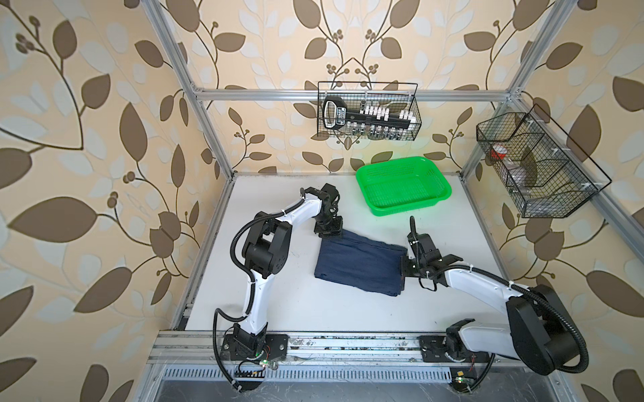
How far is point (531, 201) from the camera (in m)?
0.642
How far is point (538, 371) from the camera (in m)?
0.430
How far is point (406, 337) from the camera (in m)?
0.785
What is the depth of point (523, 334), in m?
0.435
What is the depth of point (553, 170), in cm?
72.9
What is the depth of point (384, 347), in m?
0.765
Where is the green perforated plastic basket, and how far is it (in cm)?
(390, 186), 117.4 cm
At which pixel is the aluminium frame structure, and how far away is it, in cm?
(609, 205), 58.7 cm
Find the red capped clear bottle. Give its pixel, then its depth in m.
(499, 152), 0.823 m
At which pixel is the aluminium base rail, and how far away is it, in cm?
(182, 356), 74.1 cm
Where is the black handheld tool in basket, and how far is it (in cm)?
(335, 115), 86.7 cm
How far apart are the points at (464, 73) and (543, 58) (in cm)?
23.5
